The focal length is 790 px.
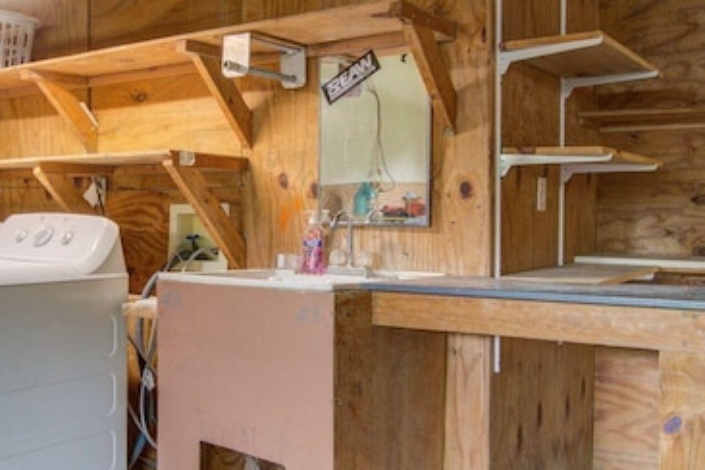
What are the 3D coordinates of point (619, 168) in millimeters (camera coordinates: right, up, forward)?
(913, 230, 2858)

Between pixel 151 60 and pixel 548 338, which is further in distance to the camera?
pixel 151 60

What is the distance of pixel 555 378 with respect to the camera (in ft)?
9.43

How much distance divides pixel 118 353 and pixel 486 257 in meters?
1.20

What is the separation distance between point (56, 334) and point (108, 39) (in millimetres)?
1422

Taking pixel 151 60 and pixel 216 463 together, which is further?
pixel 151 60

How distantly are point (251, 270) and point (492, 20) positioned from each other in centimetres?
110

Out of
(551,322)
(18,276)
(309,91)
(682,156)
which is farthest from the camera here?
(682,156)

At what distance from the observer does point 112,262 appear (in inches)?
101

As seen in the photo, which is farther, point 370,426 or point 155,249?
point 155,249

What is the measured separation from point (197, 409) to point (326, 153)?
3.10 feet

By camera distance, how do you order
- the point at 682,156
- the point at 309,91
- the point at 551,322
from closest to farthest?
1. the point at 551,322
2. the point at 309,91
3. the point at 682,156

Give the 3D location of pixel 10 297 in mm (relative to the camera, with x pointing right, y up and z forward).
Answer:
(-973, -179, 2177)

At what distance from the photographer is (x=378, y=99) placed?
255cm

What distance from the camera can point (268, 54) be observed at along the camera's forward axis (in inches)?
108

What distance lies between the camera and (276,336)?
2016 millimetres

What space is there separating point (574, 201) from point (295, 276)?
1.20 meters

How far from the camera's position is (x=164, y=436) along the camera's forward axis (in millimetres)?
2243

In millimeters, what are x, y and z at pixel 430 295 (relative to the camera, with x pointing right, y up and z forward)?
(185, -147, 1957)

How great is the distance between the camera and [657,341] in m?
1.65

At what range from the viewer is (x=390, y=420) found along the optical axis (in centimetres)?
215

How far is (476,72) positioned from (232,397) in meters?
1.19

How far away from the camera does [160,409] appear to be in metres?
2.25
